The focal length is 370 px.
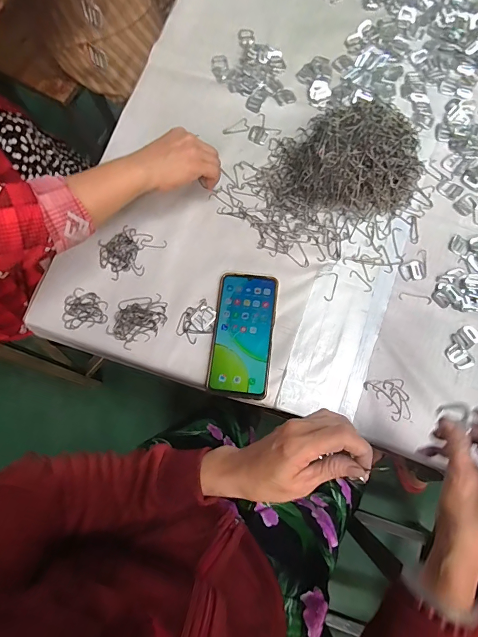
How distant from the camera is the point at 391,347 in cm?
48.2

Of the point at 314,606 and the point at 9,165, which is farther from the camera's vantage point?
the point at 9,165

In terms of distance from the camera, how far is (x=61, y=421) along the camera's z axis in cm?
130.2

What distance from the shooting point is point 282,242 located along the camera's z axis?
0.53 metres

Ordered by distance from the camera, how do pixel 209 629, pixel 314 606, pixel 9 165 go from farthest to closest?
pixel 9 165 → pixel 314 606 → pixel 209 629

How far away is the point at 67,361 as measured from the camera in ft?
3.96

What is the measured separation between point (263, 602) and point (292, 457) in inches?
9.15

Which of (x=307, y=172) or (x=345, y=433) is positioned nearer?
(x=345, y=433)

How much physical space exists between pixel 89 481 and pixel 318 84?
25.12 inches

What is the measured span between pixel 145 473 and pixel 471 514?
0.28 meters

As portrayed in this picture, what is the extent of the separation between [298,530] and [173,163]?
21.84 inches

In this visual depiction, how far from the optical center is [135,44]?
793 millimetres

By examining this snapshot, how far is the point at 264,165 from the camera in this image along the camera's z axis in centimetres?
56.4

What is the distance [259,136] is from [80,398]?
1.09 meters

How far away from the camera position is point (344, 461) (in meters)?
0.30

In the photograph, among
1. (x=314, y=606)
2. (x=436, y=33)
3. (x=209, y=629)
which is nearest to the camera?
(x=209, y=629)

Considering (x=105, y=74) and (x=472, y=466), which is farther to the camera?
(x=105, y=74)

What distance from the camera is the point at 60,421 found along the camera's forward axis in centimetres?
130.4

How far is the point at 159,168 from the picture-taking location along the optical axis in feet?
1.50

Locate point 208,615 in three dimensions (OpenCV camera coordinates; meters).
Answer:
(-0.023, 0.224, 0.265)

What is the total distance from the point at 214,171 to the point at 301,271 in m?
0.18

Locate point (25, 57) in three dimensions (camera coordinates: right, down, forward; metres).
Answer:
(-0.476, -0.581, 0.854)

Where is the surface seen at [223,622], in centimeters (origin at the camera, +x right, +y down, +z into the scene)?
(-1.2, 22.9, 26.5)
